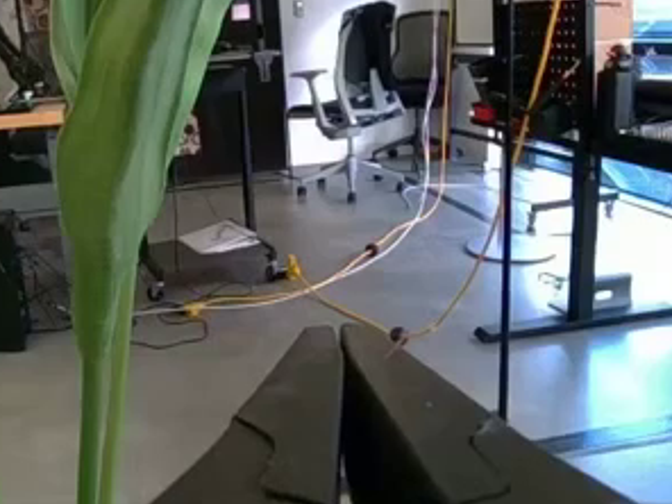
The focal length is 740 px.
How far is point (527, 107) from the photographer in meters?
1.882

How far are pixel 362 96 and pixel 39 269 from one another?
221.1cm

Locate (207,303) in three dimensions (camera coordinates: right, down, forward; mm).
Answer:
(-501, 196, 2812)

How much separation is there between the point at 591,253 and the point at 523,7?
36.86 inches

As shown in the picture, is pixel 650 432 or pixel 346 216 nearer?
pixel 650 432

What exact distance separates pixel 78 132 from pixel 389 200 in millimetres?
3977

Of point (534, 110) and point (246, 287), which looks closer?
point (534, 110)

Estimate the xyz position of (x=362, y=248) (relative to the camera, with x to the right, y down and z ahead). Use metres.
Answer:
(0.107, -0.017, 3.334)

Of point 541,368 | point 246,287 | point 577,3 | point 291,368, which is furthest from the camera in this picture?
point 246,287

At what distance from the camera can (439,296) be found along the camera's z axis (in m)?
2.820

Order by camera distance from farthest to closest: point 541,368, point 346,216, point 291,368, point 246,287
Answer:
point 346,216 > point 246,287 > point 541,368 > point 291,368

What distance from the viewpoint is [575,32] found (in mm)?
1788

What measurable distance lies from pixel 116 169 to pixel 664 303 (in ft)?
9.388

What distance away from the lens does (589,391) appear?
2159 millimetres

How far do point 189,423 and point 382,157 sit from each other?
2913 mm

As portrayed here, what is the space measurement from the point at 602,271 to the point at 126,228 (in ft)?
9.124

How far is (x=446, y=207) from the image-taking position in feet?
13.041

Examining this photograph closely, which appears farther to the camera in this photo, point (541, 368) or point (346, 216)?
point (346, 216)

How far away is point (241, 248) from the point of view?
299.7cm

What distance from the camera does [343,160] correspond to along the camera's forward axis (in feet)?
15.254

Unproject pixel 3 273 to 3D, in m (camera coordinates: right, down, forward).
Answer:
(-1.182, 0.077, 2.496)

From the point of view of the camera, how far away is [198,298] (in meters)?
2.856

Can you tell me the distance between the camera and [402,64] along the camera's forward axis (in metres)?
4.404
